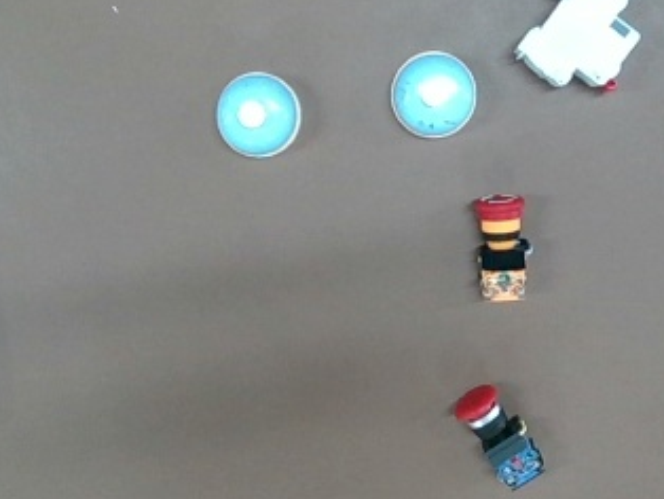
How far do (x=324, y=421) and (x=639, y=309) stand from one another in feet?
0.877

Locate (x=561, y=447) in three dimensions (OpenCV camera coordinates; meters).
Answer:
(0.186, 0.160, 0.650)

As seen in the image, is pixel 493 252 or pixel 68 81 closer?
pixel 493 252

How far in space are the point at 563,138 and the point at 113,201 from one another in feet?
1.165

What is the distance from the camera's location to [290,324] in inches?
26.00

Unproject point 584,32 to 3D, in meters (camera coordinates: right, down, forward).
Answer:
(0.179, -0.153, 0.565)

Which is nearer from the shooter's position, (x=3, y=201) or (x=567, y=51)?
(x=567, y=51)

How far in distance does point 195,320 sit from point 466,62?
295 millimetres

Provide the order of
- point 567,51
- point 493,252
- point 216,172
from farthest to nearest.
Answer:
point 216,172 → point 493,252 → point 567,51

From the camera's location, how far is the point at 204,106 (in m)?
0.641

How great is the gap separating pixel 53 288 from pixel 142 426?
134 mm

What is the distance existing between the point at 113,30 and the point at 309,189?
19.3 centimetres

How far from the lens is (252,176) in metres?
0.645

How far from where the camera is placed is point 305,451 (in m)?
0.676

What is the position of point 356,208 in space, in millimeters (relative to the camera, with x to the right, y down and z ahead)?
(20, -32, 639)

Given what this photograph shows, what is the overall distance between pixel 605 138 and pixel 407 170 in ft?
0.502

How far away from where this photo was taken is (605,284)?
62.5cm

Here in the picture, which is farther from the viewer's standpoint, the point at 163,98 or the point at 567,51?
the point at 163,98

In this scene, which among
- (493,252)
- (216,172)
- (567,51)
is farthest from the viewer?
(216,172)

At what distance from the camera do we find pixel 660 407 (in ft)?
2.082

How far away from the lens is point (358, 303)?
0.651 metres

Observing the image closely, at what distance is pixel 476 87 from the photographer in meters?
0.614

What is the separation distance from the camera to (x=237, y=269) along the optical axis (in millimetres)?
658
